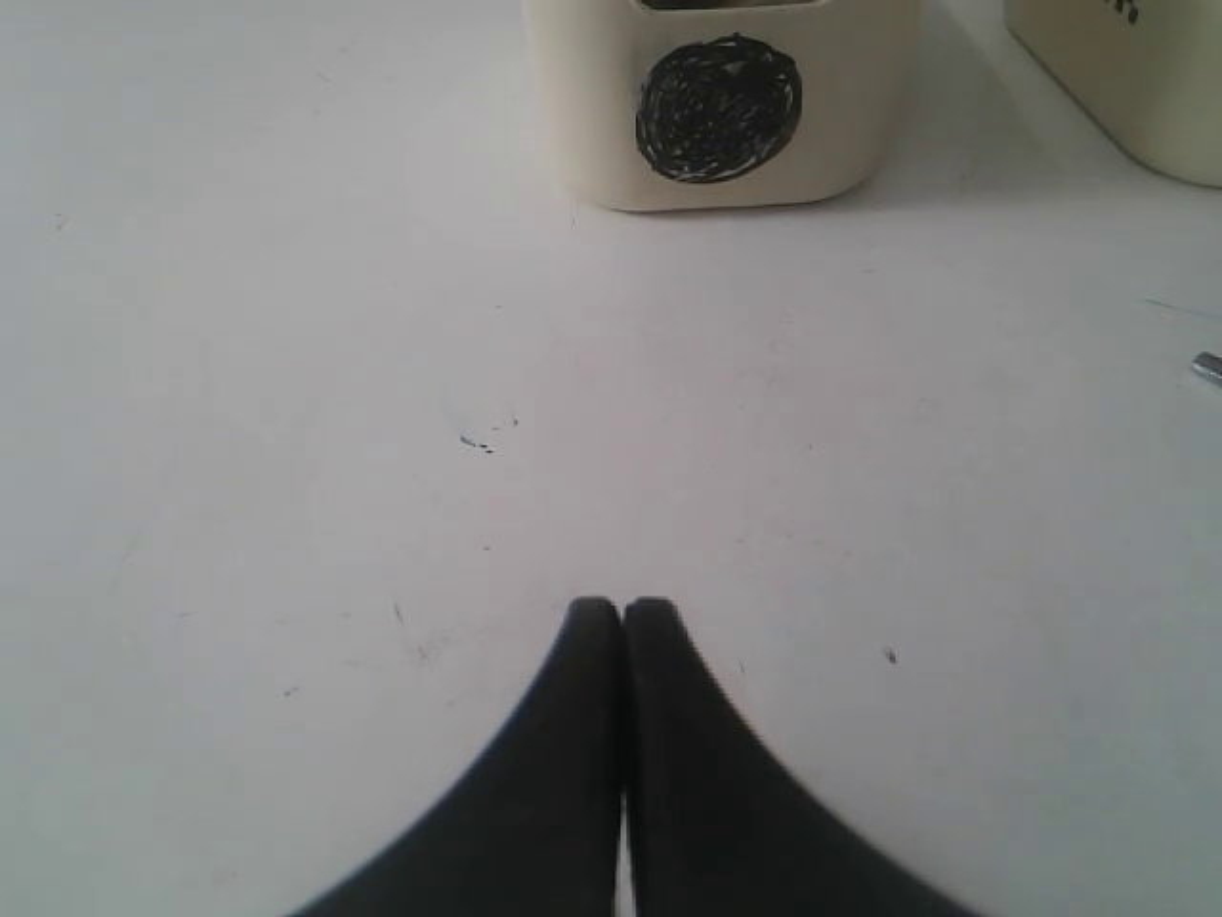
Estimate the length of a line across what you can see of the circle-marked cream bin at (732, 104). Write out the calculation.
True size ~ 15.1 cm
Edge pixels: (545, 105), (896, 105)
Size in the image = 896 - 545 = 351 px
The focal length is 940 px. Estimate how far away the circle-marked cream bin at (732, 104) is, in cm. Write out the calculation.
Distance = focal length * true size / size in the image = 940 * 15.1 / 351 = 40.4 cm
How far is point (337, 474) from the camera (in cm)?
31.6
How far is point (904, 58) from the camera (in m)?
0.390
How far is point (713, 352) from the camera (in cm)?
35.6
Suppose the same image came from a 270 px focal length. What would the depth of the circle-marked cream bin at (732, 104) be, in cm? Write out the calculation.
Distance = focal length * true size / size in the image = 270 * 15.1 / 351 = 11.6 cm
